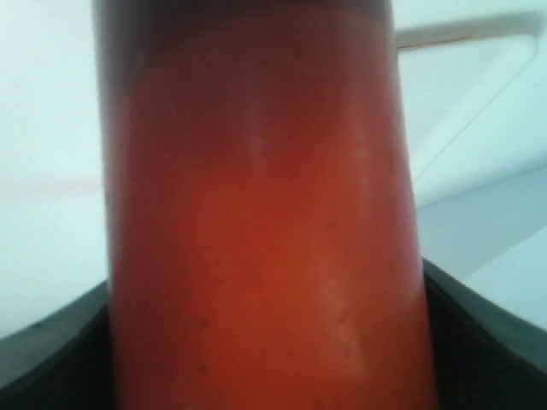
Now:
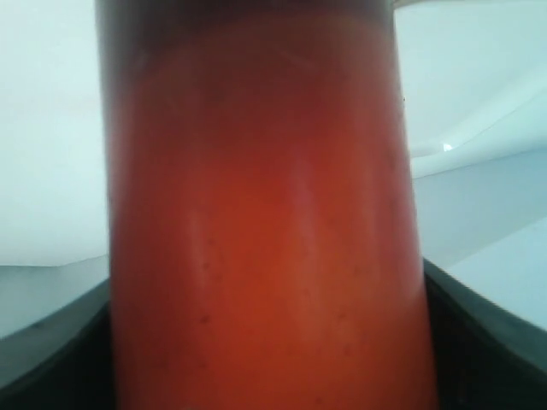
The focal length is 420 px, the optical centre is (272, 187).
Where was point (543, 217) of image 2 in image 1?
[513, 246]
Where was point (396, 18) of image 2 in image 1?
hidden
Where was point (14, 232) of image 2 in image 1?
out of view
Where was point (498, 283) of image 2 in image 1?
hidden
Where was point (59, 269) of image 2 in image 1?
hidden
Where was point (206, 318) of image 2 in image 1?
moved
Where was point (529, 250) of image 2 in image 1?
[503, 282]
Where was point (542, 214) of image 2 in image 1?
[513, 243]
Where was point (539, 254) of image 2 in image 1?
[514, 285]
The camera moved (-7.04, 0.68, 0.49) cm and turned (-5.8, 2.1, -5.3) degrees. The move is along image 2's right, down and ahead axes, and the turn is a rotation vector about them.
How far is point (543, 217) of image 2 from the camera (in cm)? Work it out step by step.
Same point in image 1: (513, 246)
Lens distortion: small
Without the rotation = (513, 246) rotated by (5.8, -2.1, 5.3) degrees = (486, 223)
Shift in x = 486 − 543 = -57 px
Pixels from centre = 486 − 272 = 214 px
Depth = (focal length × move right − pixels from centre × move ahead) / shift = (420 × (-7.04) − 214 × 0.49) / (-57) = (-2956.8 − 104.86) / (-57) = -3061.66 / (-57) = 53.7 cm
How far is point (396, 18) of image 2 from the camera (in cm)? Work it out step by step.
Same point in image 1: hidden, so can't triangulate
Depth ≈ 22.6 cm
